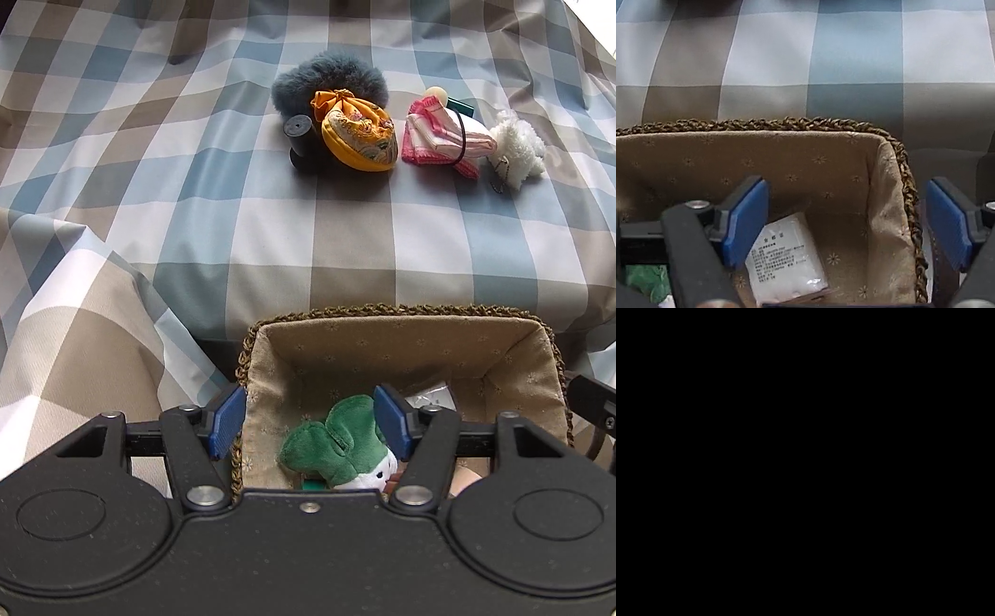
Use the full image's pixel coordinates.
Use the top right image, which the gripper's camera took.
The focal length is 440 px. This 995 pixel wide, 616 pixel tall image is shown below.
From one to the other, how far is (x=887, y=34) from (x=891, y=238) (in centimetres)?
14.1

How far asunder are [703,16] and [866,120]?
0.525 feet

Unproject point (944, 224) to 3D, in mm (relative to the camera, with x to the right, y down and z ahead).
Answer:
(38, 21, 117)

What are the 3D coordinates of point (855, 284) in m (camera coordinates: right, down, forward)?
(0.034, 0.095, 0.310)

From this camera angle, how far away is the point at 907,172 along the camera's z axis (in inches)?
9.61

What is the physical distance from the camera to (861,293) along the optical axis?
1.005ft

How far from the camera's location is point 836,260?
0.320 m

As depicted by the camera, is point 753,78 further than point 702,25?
No

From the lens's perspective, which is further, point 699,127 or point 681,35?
point 681,35

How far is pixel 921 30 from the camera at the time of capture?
291 mm

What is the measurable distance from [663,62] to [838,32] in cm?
13.7

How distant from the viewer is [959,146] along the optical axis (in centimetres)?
28.3

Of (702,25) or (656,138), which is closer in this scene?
(656,138)

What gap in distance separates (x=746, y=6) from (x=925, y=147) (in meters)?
0.175

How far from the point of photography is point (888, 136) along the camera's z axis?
0.257 m

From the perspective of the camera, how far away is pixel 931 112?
0.272m

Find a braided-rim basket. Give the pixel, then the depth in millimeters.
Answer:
[744,126], 281 millimeters

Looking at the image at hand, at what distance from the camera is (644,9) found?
354mm
